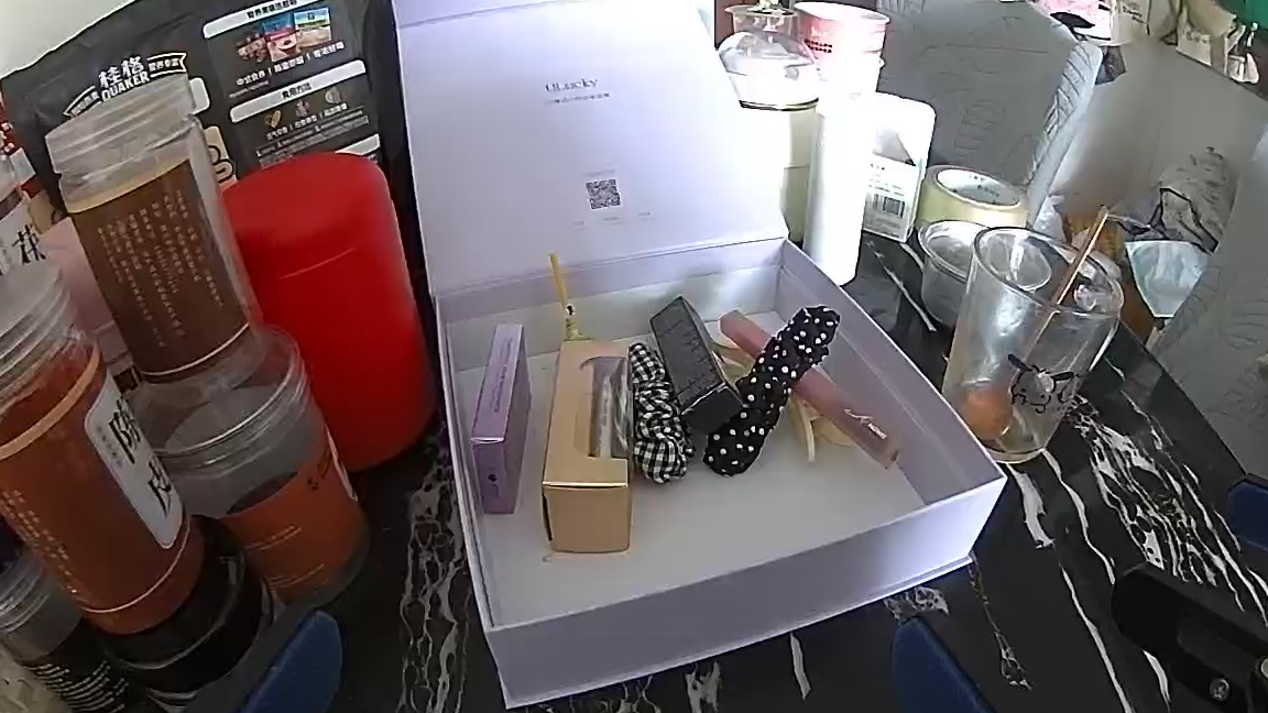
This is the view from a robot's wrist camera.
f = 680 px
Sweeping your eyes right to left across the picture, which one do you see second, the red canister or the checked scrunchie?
the red canister

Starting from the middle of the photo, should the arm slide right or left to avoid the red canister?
right

